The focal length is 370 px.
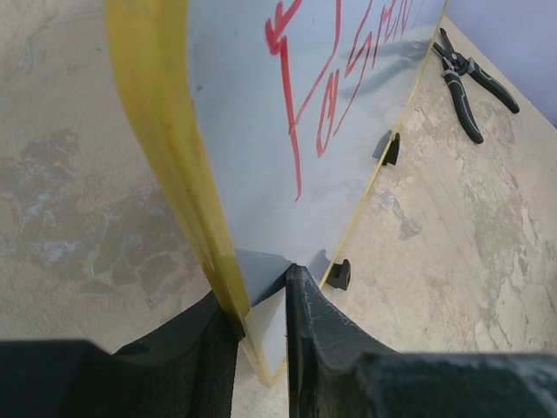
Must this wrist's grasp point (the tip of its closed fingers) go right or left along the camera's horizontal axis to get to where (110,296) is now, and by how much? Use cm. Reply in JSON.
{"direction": "left", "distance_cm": 10.8}

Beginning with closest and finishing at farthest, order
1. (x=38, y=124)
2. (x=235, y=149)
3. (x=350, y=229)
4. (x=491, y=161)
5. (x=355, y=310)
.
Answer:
(x=235, y=149)
(x=38, y=124)
(x=355, y=310)
(x=350, y=229)
(x=491, y=161)

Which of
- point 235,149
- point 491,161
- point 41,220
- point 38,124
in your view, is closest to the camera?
point 235,149

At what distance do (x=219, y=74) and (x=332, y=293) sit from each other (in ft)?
0.872

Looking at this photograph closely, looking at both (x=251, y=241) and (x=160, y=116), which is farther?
(x=251, y=241)

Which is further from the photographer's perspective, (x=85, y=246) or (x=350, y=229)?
(x=350, y=229)

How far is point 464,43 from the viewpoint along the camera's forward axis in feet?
1.798

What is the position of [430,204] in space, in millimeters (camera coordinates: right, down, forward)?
(164, -5, 399)

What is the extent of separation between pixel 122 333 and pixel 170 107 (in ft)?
0.735

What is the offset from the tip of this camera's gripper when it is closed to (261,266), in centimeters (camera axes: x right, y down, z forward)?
(-0.2, -0.6, -1.9)

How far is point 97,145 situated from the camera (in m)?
0.283

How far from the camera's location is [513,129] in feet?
1.699

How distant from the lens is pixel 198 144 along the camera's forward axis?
0.074 m

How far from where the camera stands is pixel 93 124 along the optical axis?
0.287m

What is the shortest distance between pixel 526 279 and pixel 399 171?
0.659ft

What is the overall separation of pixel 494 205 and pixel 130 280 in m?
0.412

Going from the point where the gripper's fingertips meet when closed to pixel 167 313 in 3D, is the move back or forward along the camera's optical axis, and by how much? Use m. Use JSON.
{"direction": "forward", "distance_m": 0.113}

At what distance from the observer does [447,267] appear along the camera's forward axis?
37.9cm

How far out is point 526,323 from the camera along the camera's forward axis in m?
0.398

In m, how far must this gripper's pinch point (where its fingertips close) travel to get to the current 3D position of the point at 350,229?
0.206

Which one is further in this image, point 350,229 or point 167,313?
point 350,229

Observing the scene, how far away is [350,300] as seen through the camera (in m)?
0.321

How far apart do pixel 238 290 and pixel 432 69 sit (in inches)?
18.95

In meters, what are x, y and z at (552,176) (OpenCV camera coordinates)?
(0.389, -0.046, 0.516)

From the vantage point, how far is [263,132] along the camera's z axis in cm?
10.7

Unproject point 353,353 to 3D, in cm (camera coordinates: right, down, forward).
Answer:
(1.5, 2.8, 7.3)

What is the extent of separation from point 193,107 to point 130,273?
0.220m
